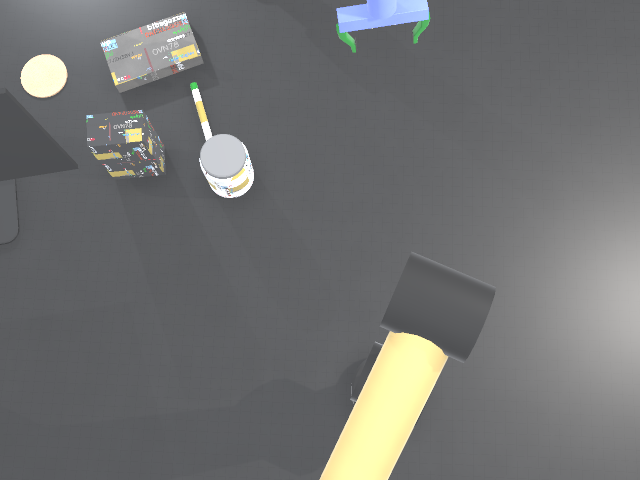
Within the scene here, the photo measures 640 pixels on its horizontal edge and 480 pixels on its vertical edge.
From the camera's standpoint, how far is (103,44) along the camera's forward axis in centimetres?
156.4

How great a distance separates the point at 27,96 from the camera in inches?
62.22

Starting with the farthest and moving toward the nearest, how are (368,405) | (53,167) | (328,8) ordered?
(328,8), (53,167), (368,405)

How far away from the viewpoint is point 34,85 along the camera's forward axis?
158.1cm

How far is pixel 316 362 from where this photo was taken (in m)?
1.445

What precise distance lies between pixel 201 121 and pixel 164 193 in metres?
0.155

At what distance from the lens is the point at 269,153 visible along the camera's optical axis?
1.541 m

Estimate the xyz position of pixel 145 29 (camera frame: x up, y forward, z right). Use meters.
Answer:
(0.407, 1.570, -0.337)

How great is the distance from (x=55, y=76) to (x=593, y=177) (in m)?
1.050

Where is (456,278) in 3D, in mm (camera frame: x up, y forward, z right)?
(-44, 938, 158)

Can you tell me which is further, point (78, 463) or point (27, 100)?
point (27, 100)

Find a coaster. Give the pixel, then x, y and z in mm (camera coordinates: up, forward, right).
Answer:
[44,76], at (319, 1585, -538)

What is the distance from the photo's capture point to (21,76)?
5.205 feet

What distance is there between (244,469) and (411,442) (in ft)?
0.961

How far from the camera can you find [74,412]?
4.703 feet

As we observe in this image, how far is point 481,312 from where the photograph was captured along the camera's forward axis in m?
0.917

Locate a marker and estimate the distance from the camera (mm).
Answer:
[201,110], 1551 mm

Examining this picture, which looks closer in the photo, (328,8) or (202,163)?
(202,163)

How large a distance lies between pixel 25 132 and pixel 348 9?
1.726ft
